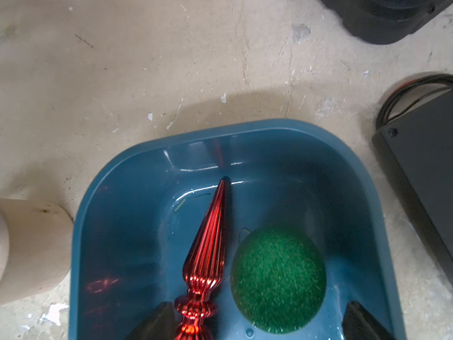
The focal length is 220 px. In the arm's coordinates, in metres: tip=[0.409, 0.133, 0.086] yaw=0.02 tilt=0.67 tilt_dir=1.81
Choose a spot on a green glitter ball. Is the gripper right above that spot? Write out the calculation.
Green glitter ball: at (277, 271)
Spot straight below the gripper: (265, 302)
Gap right in the image ~ 0.006 m
Gap up in the image ~ 0.014 m
Image right, in the arm's axes = (cos(yaw), sin(yaw)) = (cos(0.02), sin(0.02)) = (1.000, 0.020)
Image up, in the arm's axes = (-sin(yaw), cos(yaw)) = (-0.020, 1.000)
Move = gap right * image right + gap up * image up = 0.006 * (1.000, 0.020) + 0.014 * (-0.020, 1.000) = (0.006, 0.014) m
New position = tip + move = (0.409, 0.133) + (0.006, 0.014) = (0.415, 0.147) m
Distance to move = sqrt(0.006**2 + 0.014**2) = 0.015 m
Lined up (within 0.02 m)? 0.015 < 0.02, so yes
